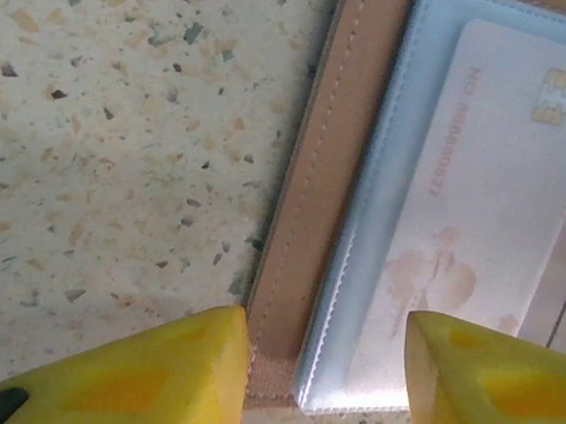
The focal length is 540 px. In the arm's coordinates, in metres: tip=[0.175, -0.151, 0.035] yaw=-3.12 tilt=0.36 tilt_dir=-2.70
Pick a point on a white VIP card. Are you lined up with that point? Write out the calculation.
White VIP card: pixel (534, 114)
Where the gripper would land: (290, 270)
Gap right in the image ≈ 0.053 m
Gap up in the image ≈ 0.031 m
Image right, in the arm's axes = (cos(yaw), sin(yaw)) = (cos(-3.12), sin(-3.12)) = (-1.000, -0.022)
Image up, in the arm's axes = (-sin(yaw), cos(yaw)) = (0.022, -1.000)
Move = gap right * image right + gap up * image up = 0.053 * (-1.000, -0.022) + 0.031 * (0.022, -1.000) = (-0.052, -0.032) m
Target = tip + move = (0.175, -0.151) + (-0.052, -0.032) = (0.123, -0.183) m
Length of the move = sqrt((-0.052)^2 + (-0.032)^2) = 0.061 m
Lined up (within 0.02 m)? 0.061 >= 0.02, so no
